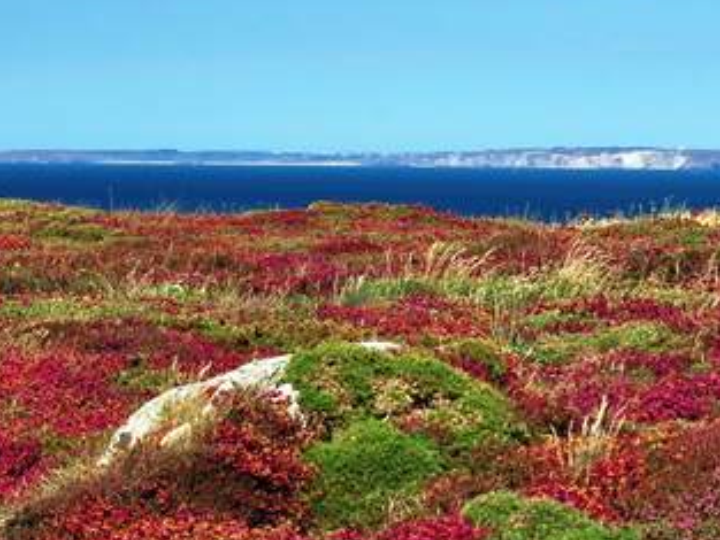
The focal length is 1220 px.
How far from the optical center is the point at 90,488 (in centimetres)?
1136

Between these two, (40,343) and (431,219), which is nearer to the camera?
(40,343)

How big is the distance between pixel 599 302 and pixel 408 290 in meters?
4.18

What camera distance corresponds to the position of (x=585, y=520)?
32.7ft

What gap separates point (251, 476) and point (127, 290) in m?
14.1

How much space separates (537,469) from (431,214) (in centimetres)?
3288

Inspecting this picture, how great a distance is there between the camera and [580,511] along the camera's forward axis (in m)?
10.3

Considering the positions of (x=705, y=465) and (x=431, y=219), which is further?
(x=431, y=219)

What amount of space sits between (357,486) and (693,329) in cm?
965

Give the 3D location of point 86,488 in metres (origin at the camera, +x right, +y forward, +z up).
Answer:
(-2.41, 11.39, -1.94)

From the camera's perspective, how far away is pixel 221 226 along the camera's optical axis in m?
39.4

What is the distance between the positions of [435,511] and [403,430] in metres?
1.75

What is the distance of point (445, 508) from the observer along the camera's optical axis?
1107 centimetres

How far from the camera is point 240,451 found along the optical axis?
11717 millimetres

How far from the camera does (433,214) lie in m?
44.6

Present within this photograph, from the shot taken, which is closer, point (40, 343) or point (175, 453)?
point (175, 453)

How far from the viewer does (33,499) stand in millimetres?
11621

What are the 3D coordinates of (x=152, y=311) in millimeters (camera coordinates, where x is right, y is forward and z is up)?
(-3440, 21180, -681)

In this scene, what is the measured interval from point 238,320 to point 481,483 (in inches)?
400

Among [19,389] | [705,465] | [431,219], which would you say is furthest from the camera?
[431,219]

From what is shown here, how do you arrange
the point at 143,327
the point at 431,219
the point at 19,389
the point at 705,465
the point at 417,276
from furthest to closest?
the point at 431,219
the point at 417,276
the point at 143,327
the point at 19,389
the point at 705,465

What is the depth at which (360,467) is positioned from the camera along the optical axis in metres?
11.9

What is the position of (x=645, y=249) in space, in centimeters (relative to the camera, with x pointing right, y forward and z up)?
(658, 2775, 46)
